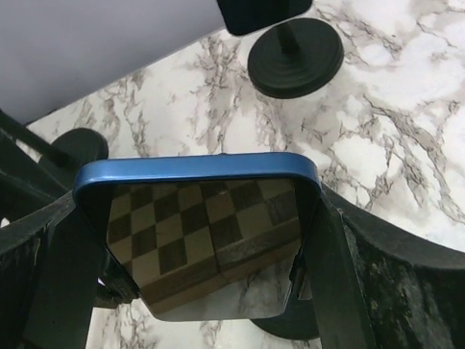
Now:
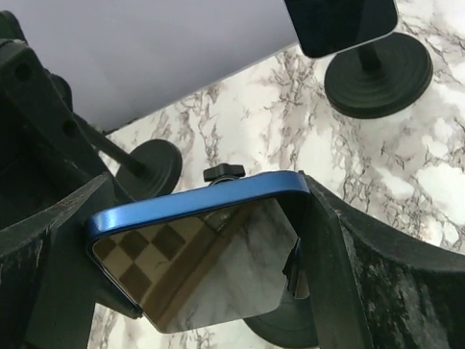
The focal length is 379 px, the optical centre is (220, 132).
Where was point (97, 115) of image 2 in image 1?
[13, 107]
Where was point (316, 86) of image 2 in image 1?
[240, 69]
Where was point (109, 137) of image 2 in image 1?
[27, 128]
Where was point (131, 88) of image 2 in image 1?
[49, 76]
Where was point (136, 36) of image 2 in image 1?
[53, 19]
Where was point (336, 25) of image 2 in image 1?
[258, 4]
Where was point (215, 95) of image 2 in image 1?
[140, 82]
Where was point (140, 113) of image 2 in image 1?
[60, 103]
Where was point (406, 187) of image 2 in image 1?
[325, 159]
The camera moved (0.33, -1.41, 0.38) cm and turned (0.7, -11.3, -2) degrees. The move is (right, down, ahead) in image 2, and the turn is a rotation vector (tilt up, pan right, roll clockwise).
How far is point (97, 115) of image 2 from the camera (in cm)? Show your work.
In image 1: (13, 107)
Lens distortion: small
Without the rotation = (13, 107) rotated by (-0.7, 11.3, 2) degrees = (103, 108)
Disparity in y = 108 − 115 = -7 px, too small to triangulate
Estimated depth ≈ 67.7 cm
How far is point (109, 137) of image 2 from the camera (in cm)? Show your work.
In image 1: (27, 128)
Lens distortion: small
Without the rotation = (27, 128) rotated by (-0.7, 11.3, 2) degrees = (114, 128)
Disparity in y = 128 − 137 = -9 px, too small to triangulate
Estimated depth ≈ 64.6 cm
